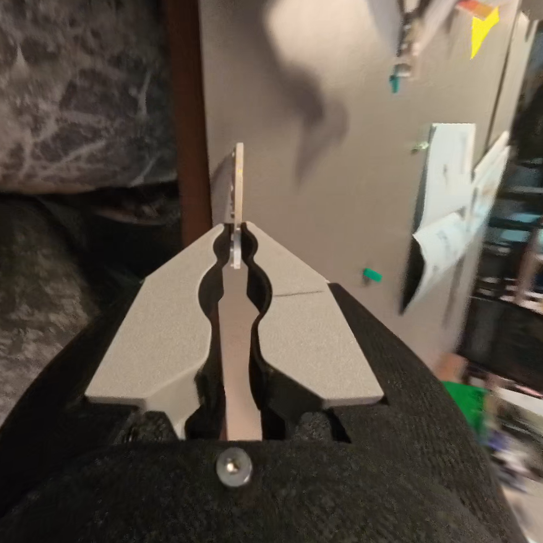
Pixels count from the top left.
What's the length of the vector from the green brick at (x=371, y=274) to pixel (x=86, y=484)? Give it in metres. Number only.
0.309

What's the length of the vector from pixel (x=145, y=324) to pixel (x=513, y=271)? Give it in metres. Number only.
2.657

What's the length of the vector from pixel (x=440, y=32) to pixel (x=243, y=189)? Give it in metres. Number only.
0.289

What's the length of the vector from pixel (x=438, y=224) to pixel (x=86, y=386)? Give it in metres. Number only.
0.485

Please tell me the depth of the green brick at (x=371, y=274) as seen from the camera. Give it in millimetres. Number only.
327

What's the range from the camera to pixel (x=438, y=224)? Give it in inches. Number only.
18.0

